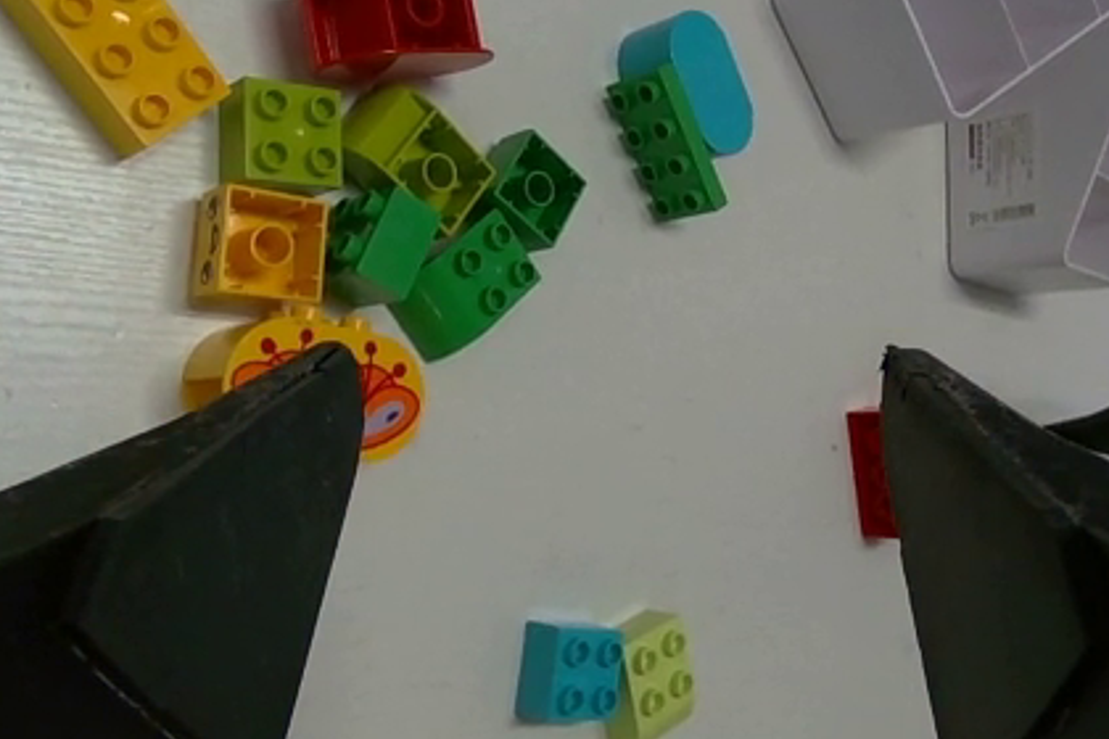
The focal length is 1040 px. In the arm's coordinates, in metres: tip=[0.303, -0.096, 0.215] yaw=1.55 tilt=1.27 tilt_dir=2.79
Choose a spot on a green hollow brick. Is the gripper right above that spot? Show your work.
Green hollow brick: at (283, 130)
Spot straight below the gripper: (113, 430)
Offset right in the picture ≈ 0.030 m
Offset up in the picture ≈ 0.091 m
Picture right, in the arm's axes = (cos(yaw), sin(yaw)) = (cos(1.55), sin(1.55)) = (0.021, 1.000)
Picture up, in the arm's axes = (-sin(yaw), cos(yaw)) = (-1.000, 0.021)
Move = offset right × picture right + offset up × picture up = 0.030 × (0.021, 1.000) + 0.091 × (-1.000, 0.021) = (-0.090, 0.032) m
Goal = tip + move = (0.303, -0.096) + (-0.090, 0.032) = (0.213, -0.064) m
Distance to move = √((-0.090)² + 0.032²) = 0.096 m
Lined up (within 0.02 m)? 0.096 ≥ 0.02, so no
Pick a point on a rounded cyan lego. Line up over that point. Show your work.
Rounded cyan lego: at (687, 43)
Spot straight below the gripper: (113, 430)
Offset right in the picture ≈ 0.191 m
Offset up in the picture ≈ 0.167 m
Picture right, in the arm's axes = (cos(yaw), sin(yaw)) = (cos(1.55), sin(1.55)) = (0.021, 1.000)
Picture up, in the arm's axes = (-sin(yaw), cos(yaw)) = (-1.000, 0.021)
Move = offset right × picture right + offset up × picture up = 0.191 × (0.021, 1.000) + 0.167 × (-1.000, 0.021) = (-0.163, 0.195) m
Goal = tip + move = (0.303, -0.096) + (-0.163, 0.195) = (0.140, 0.099) m
Distance to move = √((-0.163)² + 0.195²) = 0.254 m
Lined up before the move (within 0.02 m)? 0.254 ≥ 0.02, so no
